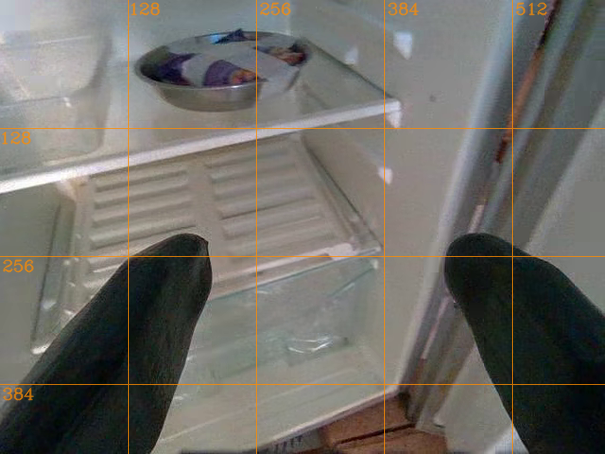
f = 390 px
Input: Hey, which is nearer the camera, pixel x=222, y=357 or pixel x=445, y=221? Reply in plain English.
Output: Comparing pixel x=222, y=357 and pixel x=445, y=221, the smaller distance from the camera belongs to pixel x=445, y=221.
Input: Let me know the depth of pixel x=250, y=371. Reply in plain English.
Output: In this image, the depth of pixel x=250, y=371 is roughly 54.5 cm.
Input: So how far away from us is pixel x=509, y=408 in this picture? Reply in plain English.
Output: Pixel x=509, y=408 appears at a camera distance of 8.1 cm.
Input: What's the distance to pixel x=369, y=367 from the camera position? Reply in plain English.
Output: From the look of it, pixel x=369, y=367 is 55.7 cm from the camera.
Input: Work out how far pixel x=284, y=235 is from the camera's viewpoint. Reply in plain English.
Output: The depth of pixel x=284, y=235 is 40.8 cm.
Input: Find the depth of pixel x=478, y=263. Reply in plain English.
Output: In this image, the depth of pixel x=478, y=263 is roughly 9.0 cm.
